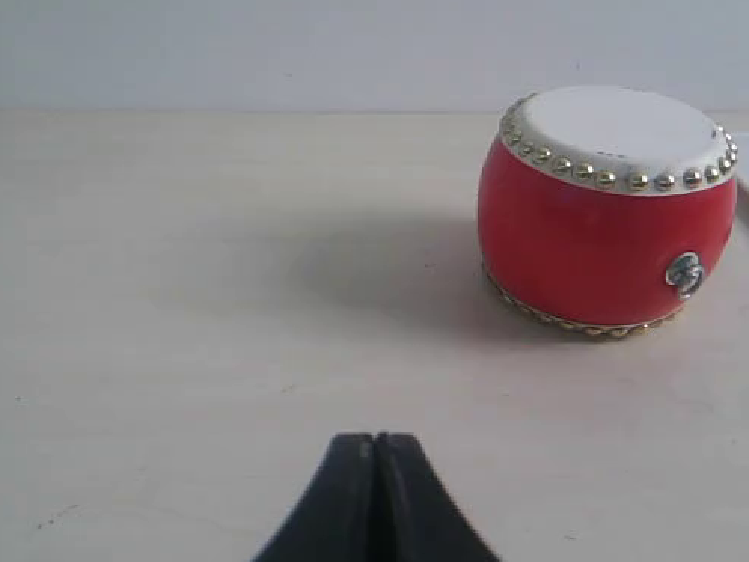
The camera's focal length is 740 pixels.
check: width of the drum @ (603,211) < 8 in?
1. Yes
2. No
1
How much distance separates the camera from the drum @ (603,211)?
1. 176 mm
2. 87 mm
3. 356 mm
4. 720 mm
3
